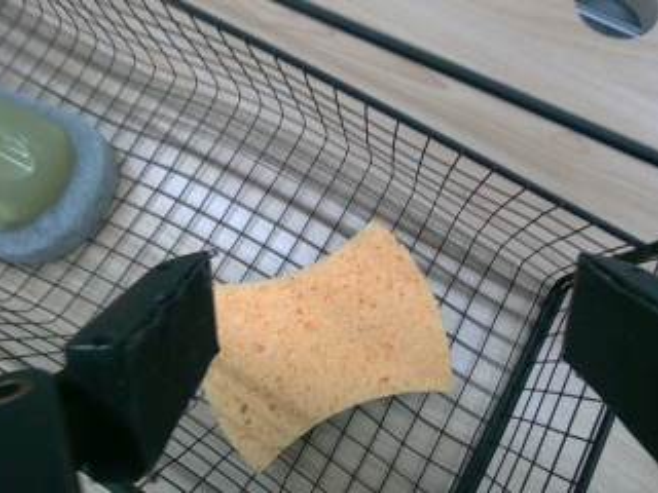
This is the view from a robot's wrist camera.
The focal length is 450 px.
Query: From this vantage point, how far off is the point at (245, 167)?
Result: 239 millimeters.
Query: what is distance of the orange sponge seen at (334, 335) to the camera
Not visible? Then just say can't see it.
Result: It's 184 millimeters away.
